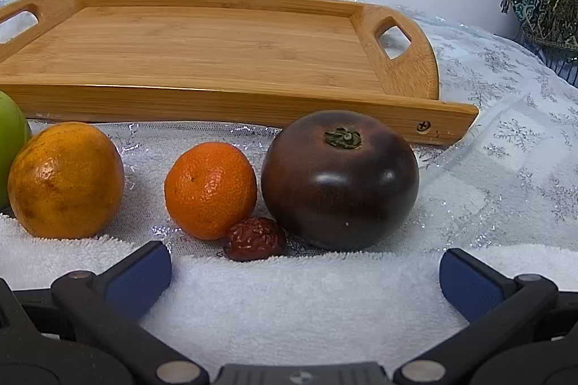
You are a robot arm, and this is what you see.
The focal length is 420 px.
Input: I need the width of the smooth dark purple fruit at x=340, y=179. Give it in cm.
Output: Close to 6.1 cm.
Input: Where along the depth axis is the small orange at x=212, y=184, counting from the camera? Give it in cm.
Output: The camera is 15.8 cm from the small orange at x=212, y=184.
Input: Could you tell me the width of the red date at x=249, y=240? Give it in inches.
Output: The red date at x=249, y=240: about 0.6 in.
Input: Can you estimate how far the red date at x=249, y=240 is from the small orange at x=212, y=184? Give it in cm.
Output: 2.6 cm
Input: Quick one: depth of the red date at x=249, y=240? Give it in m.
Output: Close to 0.152 m.
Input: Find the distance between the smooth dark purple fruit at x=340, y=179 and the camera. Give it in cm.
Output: The camera is 15.0 cm from the smooth dark purple fruit at x=340, y=179.
